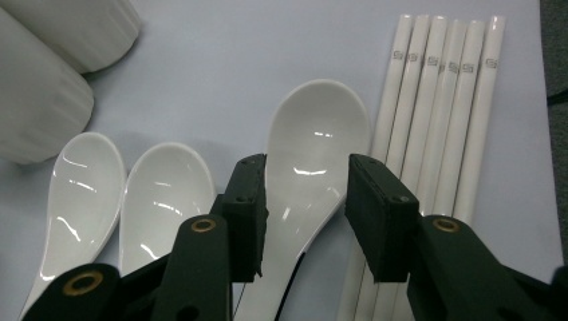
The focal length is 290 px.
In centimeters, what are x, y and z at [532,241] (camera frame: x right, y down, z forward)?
(9.1, 3.0, 10.6)

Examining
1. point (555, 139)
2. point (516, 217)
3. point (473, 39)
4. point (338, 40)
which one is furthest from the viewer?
point (555, 139)

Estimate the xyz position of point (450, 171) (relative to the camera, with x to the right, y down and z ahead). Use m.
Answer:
(0.067, 0.005, 0.117)

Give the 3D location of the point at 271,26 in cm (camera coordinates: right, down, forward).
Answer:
(-0.7, -8.2, 17.7)

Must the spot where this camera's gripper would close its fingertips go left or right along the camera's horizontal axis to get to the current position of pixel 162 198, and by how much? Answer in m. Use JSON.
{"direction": "left", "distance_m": 0.061}

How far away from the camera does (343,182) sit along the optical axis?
0.11 m

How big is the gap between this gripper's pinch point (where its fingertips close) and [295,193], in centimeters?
0.8

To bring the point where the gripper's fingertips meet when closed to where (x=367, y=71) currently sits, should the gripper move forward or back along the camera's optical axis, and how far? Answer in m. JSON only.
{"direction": "forward", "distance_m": 0.038}

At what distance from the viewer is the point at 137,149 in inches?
6.14

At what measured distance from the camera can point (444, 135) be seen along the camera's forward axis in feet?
0.40

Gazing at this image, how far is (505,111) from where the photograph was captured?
0.13 m

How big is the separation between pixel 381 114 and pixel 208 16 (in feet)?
0.43

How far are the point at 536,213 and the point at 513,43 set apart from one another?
0.09 m

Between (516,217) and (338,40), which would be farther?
(338,40)

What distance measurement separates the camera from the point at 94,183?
134mm

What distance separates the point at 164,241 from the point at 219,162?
4.4 cm

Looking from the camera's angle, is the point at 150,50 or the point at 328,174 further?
the point at 150,50

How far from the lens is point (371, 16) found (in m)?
0.17

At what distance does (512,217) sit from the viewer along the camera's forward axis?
110 millimetres

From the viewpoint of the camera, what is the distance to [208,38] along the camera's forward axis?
0.598 ft

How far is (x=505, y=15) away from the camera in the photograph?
0.15 metres

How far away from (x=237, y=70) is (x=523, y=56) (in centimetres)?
14.4

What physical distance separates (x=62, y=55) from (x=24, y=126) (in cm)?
5.1

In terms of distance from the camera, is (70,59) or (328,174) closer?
(328,174)

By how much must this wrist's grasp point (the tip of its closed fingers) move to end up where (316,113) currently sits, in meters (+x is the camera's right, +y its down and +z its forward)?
(0.005, -0.026, 0.009)

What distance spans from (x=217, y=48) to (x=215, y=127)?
0.185 ft

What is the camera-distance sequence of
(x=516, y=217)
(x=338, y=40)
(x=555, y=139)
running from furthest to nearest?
(x=555, y=139) > (x=338, y=40) > (x=516, y=217)
